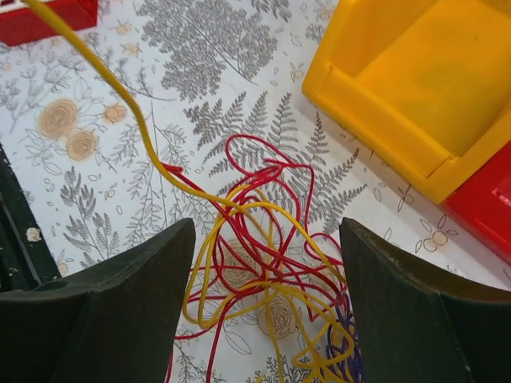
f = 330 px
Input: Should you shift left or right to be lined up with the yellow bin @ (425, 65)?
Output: Right.
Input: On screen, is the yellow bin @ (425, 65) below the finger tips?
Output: No.
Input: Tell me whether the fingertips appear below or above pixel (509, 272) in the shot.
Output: Above.
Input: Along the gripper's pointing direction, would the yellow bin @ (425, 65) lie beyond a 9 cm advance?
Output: Yes.
